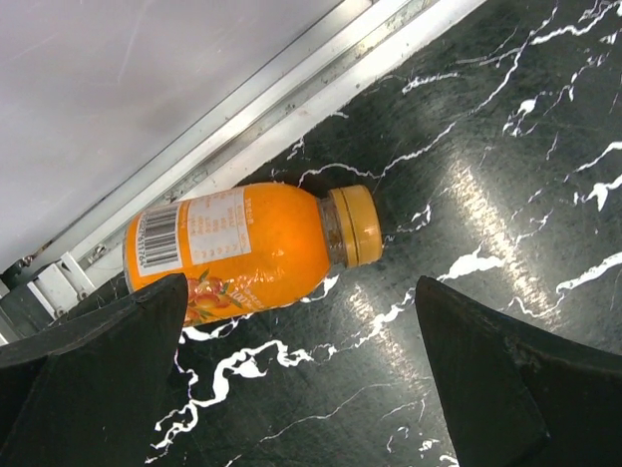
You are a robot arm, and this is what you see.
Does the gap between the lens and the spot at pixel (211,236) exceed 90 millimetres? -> Yes.
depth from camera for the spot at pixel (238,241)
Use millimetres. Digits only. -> 169
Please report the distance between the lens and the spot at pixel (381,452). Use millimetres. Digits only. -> 258
